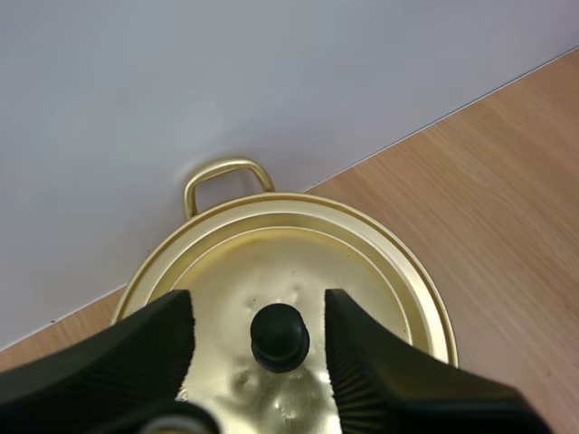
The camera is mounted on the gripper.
The camera sees point (63,99) at a depth of five inches.
Comparing how far point (306,126) and the knob at pixel (279,337) are from the camera, the nearer is the knob at pixel (279,337).
Of point (211,82) and point (539,72), the one sitting further away is point (539,72).
When point (88,350) and point (5,310) are compared by camera distance, the farther is point (5,310).
